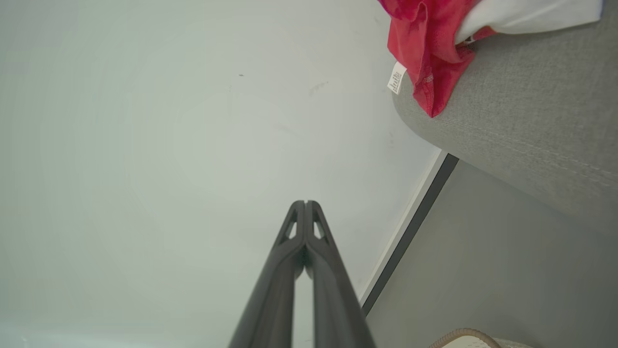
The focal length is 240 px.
Estimate how far from the lens the spot at [383, 36] is. Use m. Digits only.
0.496
In three-dimensional space, how far apart are the spot at [518, 118] and the seat at [531, 111]? Use m. Digits only.
0.011
Give an estimate of the distance between the spot at [312, 178] and the spot at [383, 36]. Use m. Digits only.
0.363
How far does the camera sit from the seat at [531, 111]? Use m. Digits only.
0.165
How far apart, point to point, are the spot at [221, 315] and the spot at [164, 160]? Use m. Digits only.
0.582
Is it the spot at [221, 315] or the spot at [198, 13] that's closer to the camera?
spot at [198, 13]
